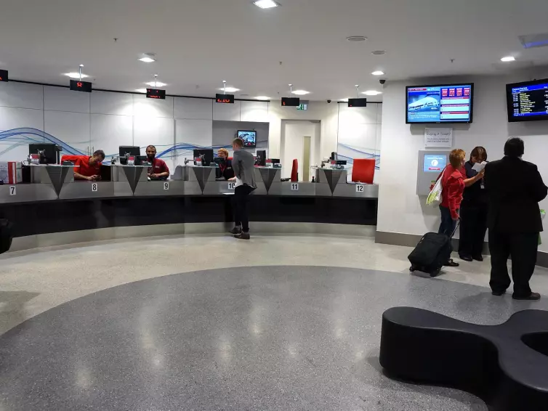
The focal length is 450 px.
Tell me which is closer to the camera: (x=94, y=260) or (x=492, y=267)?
(x=492, y=267)

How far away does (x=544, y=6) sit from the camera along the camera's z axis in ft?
13.9

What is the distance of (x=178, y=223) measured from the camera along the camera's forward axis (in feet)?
27.0

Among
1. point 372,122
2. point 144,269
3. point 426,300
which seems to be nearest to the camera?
point 426,300

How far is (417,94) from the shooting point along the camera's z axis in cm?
743

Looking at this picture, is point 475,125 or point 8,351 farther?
point 475,125

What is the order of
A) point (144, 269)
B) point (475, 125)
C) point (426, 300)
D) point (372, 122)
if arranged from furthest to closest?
1. point (372, 122)
2. point (475, 125)
3. point (144, 269)
4. point (426, 300)

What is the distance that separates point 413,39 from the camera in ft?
18.0

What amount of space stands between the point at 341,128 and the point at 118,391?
10.4 m

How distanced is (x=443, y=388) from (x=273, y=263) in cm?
345

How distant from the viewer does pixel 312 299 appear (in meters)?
4.53

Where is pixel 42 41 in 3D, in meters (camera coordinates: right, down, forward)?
(-3.29, -2.34, 6.37)

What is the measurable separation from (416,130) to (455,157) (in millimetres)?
1801

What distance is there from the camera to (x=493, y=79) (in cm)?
704

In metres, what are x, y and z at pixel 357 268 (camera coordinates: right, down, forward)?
(1.11, 0.84, 5.98)

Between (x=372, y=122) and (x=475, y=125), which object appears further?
(x=372, y=122)

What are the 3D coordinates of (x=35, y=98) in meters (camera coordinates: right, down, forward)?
(-5.45, -2.46, 10.27)

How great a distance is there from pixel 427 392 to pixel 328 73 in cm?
635

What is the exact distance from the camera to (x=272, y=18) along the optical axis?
4.95 m

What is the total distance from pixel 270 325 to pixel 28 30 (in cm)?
497

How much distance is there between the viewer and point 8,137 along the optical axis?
1005cm

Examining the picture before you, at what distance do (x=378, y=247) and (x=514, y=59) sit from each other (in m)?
3.45

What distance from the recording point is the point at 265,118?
40.3 ft
